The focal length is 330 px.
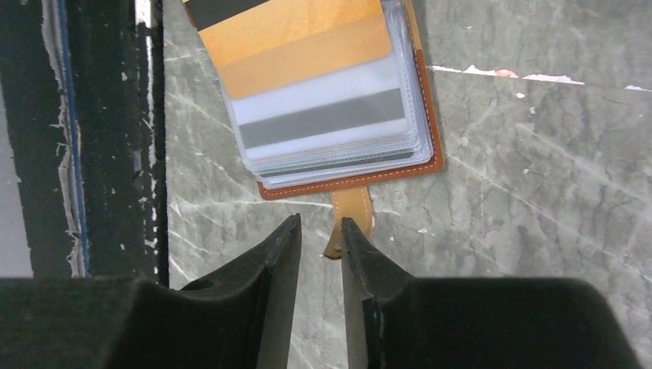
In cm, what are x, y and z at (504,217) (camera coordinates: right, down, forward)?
(8.8, 1.7, 17.0)

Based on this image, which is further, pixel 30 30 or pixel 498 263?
pixel 30 30

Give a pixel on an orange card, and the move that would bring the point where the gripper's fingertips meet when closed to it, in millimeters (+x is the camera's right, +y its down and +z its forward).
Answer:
(301, 38), offset (-8, -82, -3)

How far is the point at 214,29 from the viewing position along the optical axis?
0.15 metres

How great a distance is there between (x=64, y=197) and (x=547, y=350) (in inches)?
11.44

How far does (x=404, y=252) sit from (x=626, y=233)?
106 millimetres

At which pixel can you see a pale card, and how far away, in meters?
(323, 116), 0.161 meters

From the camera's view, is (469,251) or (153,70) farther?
(153,70)

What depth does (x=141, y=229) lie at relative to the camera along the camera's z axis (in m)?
0.23

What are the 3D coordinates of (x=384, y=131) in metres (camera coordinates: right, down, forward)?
(0.025, -0.024, 0.155)

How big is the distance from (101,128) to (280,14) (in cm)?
15.3

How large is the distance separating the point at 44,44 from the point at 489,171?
0.27 m

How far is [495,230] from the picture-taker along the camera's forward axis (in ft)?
0.56

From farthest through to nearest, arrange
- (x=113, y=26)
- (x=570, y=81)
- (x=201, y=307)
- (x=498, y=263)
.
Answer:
(x=113, y=26)
(x=498, y=263)
(x=570, y=81)
(x=201, y=307)

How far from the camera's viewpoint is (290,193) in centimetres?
19.2

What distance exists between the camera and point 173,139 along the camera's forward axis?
20.7cm

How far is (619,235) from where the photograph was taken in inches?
6.25

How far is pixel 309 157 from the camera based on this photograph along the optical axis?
16.9cm

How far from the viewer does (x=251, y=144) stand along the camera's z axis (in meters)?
0.17
